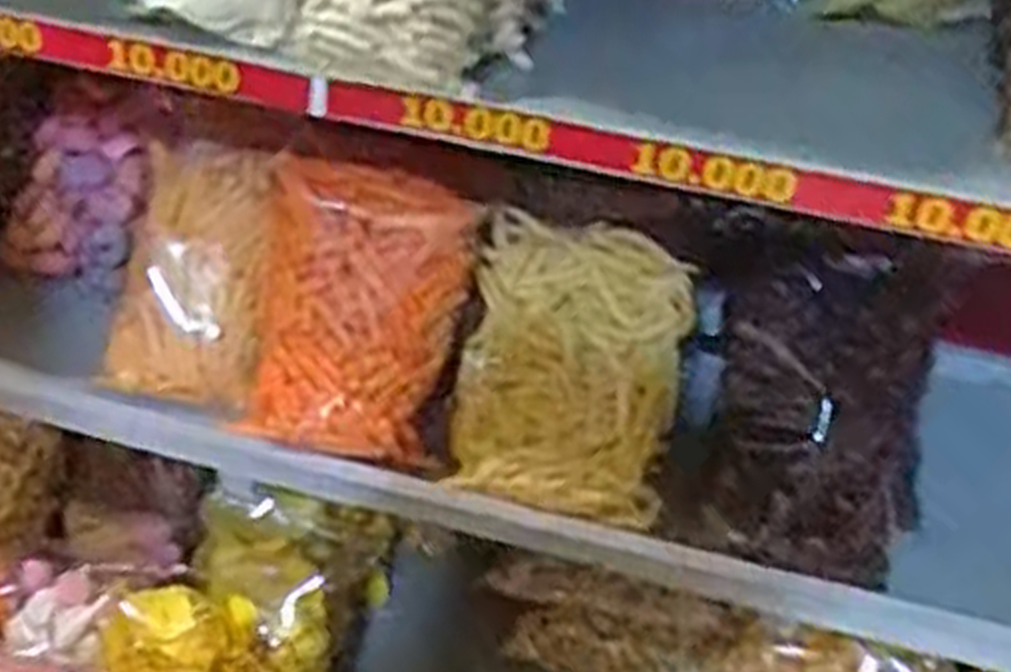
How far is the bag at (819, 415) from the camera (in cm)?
85.0
